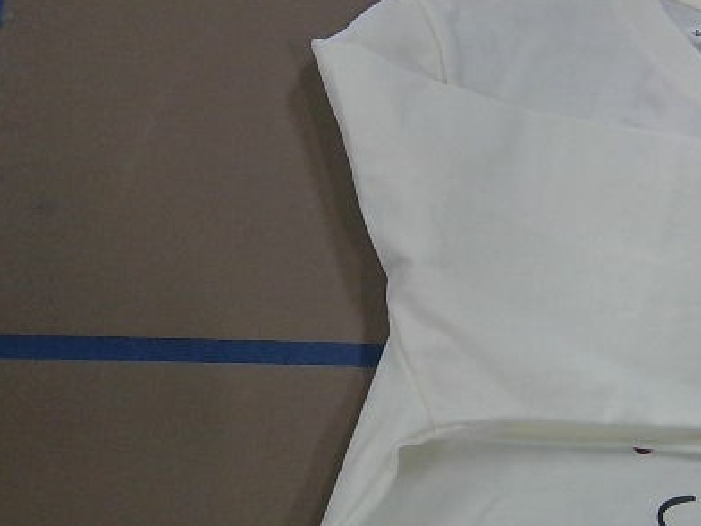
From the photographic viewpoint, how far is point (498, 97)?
1.301 feet

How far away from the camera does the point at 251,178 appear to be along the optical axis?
374 millimetres

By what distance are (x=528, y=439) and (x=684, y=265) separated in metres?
0.113

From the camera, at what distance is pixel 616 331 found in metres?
0.359

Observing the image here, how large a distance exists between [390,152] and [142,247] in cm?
11.6

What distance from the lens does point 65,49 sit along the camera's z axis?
1.273 ft

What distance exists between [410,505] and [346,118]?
0.168 meters

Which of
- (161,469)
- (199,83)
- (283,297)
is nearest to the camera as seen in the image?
(161,469)

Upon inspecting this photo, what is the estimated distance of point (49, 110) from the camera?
0.378 m

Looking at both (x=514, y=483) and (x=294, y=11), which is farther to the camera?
(x=294, y=11)

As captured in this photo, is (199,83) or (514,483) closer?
(514,483)

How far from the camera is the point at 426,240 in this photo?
369 millimetres

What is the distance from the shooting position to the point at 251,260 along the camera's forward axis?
1.188 ft

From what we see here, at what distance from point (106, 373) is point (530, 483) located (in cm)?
17.8

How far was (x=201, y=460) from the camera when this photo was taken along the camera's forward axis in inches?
13.12

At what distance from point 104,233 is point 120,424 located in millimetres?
81

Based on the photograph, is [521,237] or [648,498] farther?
[521,237]

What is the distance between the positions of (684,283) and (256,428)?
202 mm

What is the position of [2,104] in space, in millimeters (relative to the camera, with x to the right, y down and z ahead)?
(-148, -67, 377)

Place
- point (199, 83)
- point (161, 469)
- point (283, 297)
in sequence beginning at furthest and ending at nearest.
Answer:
point (199, 83), point (283, 297), point (161, 469)

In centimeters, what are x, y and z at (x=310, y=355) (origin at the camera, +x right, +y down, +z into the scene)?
(-1.7, 3.9, 35.0)

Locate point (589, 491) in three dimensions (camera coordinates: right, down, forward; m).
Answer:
(0.099, 0.095, 0.335)

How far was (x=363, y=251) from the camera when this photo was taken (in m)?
0.367
